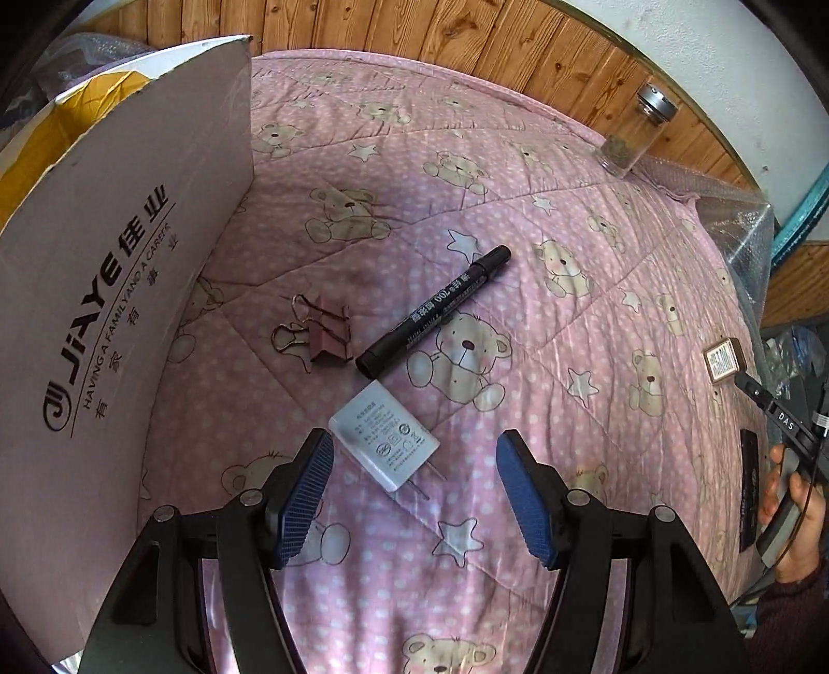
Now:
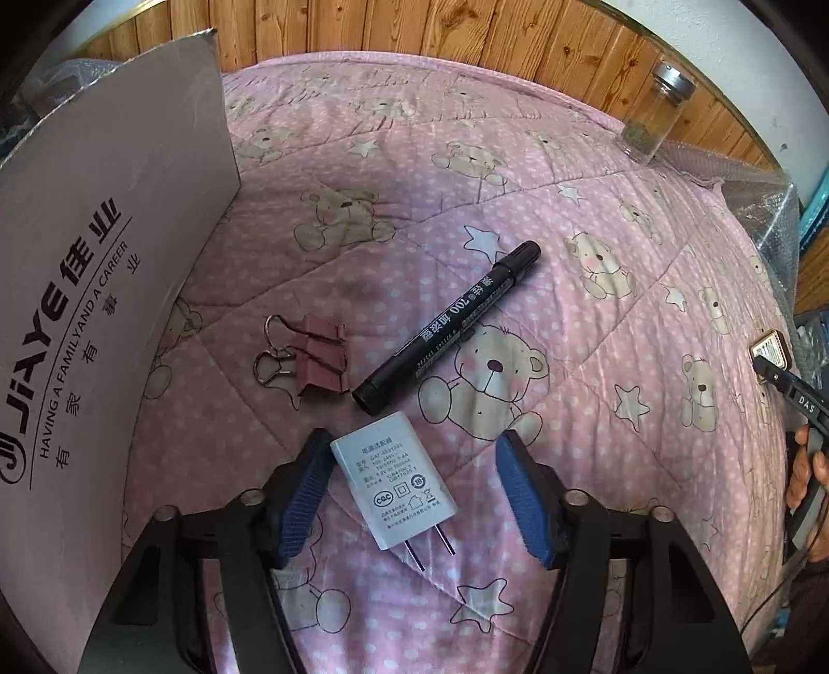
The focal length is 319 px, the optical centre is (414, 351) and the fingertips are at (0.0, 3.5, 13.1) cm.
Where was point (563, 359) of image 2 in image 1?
[524, 343]
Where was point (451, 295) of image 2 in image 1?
[435, 287]
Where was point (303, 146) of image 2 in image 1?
[310, 146]
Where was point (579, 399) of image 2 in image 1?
[536, 376]
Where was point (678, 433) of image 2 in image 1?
[626, 414]
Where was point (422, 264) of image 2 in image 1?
[412, 260]
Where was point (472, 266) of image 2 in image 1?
[453, 264]
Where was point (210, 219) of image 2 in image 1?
[229, 208]
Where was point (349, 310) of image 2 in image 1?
[353, 294]
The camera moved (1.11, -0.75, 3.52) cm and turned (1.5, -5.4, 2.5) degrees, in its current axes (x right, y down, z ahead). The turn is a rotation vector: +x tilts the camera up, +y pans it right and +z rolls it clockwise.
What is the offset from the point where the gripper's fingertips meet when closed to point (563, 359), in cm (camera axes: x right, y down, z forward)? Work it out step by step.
Same point in image 1: (524, 343)
Lens distortion: too large to triangulate
Estimated depth ≈ 15.5 cm
Right of the camera ≈ 7.8 cm
Down from the camera ≈ 0.4 cm
Offset = (right, down, depth) - fingertips = (7.8, 0.4, 15.5) - (0.0, 3.5, 13.1) = (7.8, -3.1, 2.4) cm
Would the fingertips close on that exact spot? no
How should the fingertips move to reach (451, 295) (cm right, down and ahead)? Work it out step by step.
Same point in image 1: (435, 287)
Lens distortion: small
With the camera's turn undone = (435, 287) rotated by (-1.5, 5.4, -2.5) degrees = (463, 294)
Disparity in x = 463 - 451 = 12 px
Pixels from centre = 463 - 414 = 49 px
Depth = (focal length * move right - pixels from centre * move ahead) / disparity = (319 * 1.11 - 49 * 3.52) / 12 = (354.09 - 172.48) / 12 = 181.61 / 12 = 15.1 cm
Right of the camera = (x - centre x) * depth / focal length = (451 - 414) * 15.1 / 319 = 1.8 cm
Down from the camera = (y - centre y) * depth / focal length = (295 - 351) * 15.1 / 319 = -2.7 cm
Offset = (right, down, depth) - fingertips = (1.8, -2.7, 15.1) - (0.0, 3.5, 13.1) = (1.8, -6.2, 2.0) cm
Would the fingertips close on that exact spot? no
